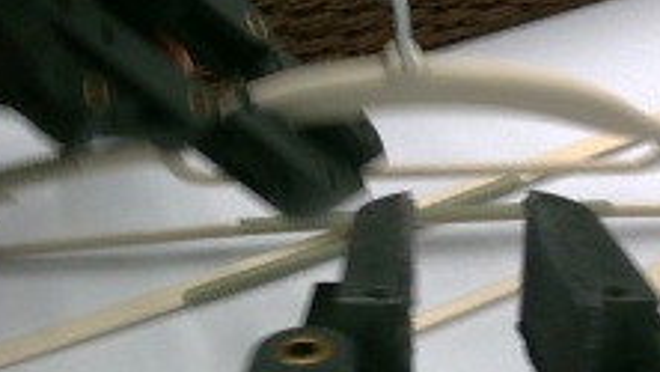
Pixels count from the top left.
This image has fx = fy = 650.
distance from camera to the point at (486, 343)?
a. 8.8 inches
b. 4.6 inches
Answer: a
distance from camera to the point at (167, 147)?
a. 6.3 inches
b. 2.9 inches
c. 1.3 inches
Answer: a
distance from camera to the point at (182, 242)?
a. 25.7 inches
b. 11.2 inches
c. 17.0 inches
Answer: b
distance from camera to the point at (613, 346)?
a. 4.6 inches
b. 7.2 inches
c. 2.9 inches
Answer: c
